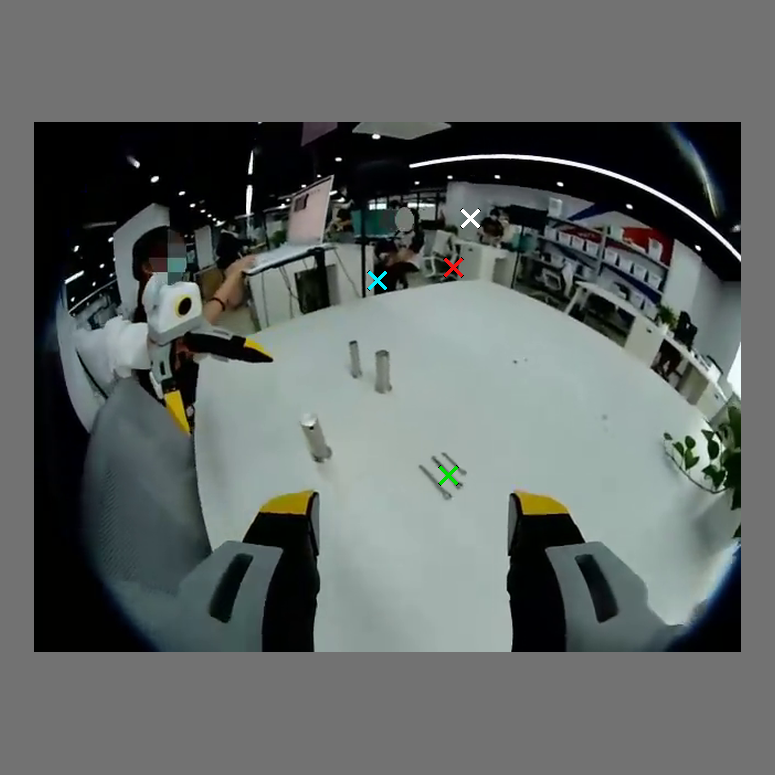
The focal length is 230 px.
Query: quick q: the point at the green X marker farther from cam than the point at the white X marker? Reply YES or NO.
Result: NO.
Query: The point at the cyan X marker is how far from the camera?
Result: 221 cm or so.
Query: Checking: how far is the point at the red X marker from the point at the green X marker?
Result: Estimated: 352 cm.
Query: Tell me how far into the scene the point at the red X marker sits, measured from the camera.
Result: The depth is 309 cm.
